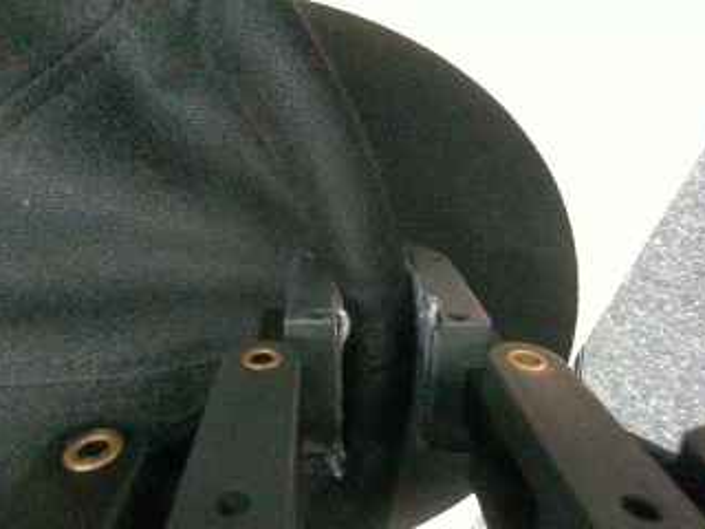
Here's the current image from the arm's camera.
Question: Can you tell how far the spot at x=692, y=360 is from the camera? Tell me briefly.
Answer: Close to 39.7 inches.

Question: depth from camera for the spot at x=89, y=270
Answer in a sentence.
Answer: The depth is 5.5 inches.

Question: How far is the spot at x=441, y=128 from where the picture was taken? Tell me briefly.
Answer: Close to 5.7 inches.

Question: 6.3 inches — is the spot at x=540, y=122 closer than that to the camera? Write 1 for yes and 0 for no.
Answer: 0

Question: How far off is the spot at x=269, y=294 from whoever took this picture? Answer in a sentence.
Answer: It's 5.2 inches away.

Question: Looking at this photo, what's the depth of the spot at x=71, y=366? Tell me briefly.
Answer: Around 5.2 inches.

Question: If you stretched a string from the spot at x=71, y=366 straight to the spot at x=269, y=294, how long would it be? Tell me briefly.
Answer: Somewhere around 2.4 inches.

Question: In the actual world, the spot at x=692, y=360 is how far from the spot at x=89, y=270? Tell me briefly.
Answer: ~46.2 inches

